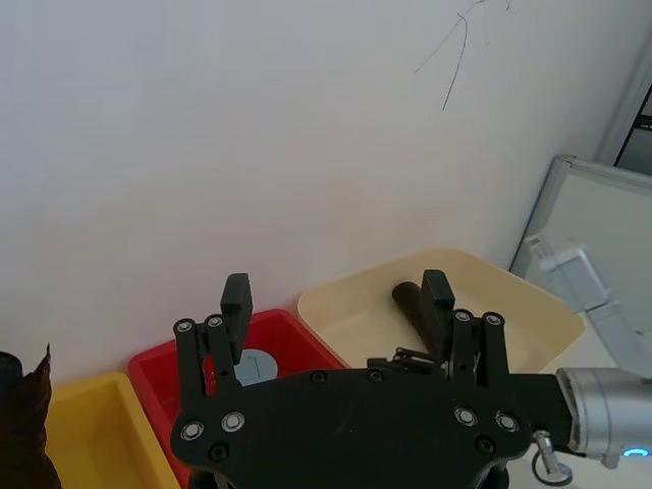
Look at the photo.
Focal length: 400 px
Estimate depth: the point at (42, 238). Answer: 299 millimeters
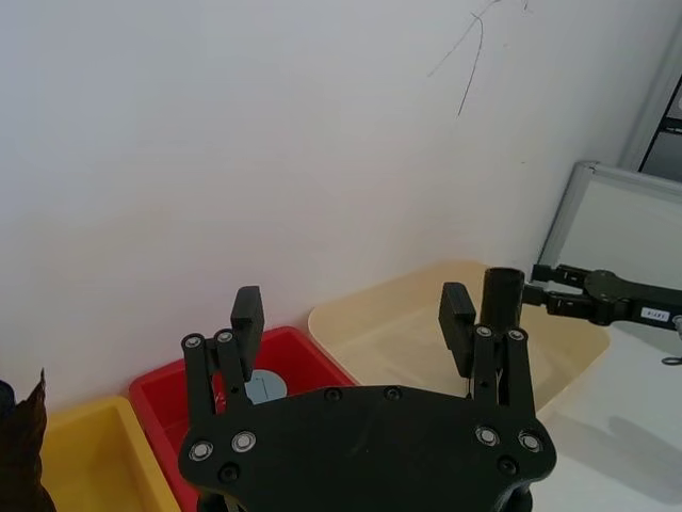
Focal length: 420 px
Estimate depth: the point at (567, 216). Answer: 841 millimeters
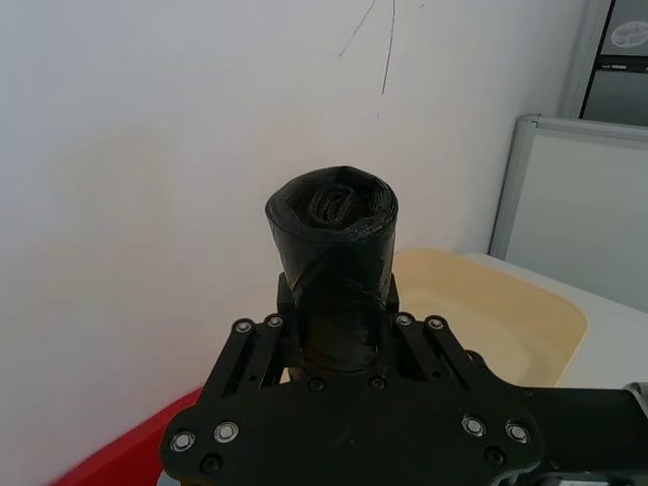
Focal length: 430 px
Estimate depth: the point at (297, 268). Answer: 142 millimeters
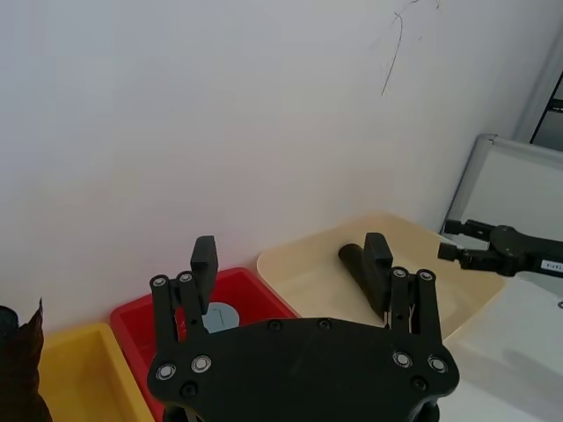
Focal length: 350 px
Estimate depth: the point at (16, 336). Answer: 232 millimeters
